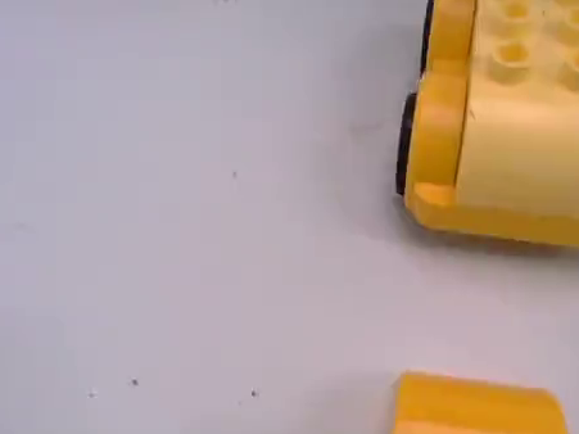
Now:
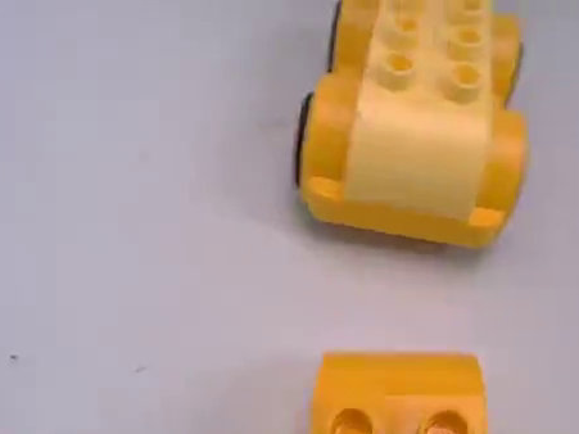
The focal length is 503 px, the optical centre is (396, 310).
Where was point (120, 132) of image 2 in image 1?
[215, 147]
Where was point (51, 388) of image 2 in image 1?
[169, 411]
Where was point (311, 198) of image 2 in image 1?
[417, 205]
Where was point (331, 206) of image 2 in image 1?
[440, 212]
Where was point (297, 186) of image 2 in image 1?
[399, 193]
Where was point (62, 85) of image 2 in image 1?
[158, 104]
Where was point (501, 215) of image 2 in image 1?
out of view
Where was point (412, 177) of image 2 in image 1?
[530, 177]
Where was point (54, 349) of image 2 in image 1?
[169, 372]
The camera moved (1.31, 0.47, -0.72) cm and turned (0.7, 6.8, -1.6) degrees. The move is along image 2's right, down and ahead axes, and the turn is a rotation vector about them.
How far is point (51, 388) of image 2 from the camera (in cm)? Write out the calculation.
In image 1: (169, 411)
Lens distortion: small
Without the rotation = (169, 411) rotated by (-0.7, -6.8, 1.6) degrees = (89, 416)
Disparity in x = 89 - 51 = 38 px
Pixels from centre = 89 - 396 = -307 px
Depth = (focal length * move right - pixels from centre * move ahead) / disparity = (503 * 1.31 - (-307) * (-0.72)) / 38 = (658.93 - 221.04) / 38 = 437.89 / 38 = 11.5 cm
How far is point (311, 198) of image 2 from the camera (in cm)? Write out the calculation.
In image 1: (417, 205)
Lens distortion: small
Without the rotation = (417, 205) rotated by (-0.7, -6.8, 1.6) degrees = (360, 211)
Disparity in x = 360 - 311 = 49 px
Pixels from centre = 360 - 396 = -36 px
Depth = (focal length * move right - pixels from centre * move ahead) / disparity = (503 * 1.31 - (-36) * (-0.72)) / 49 = (658.93 - 25.92) / 49 = 633.01 / 49 = 12.9 cm
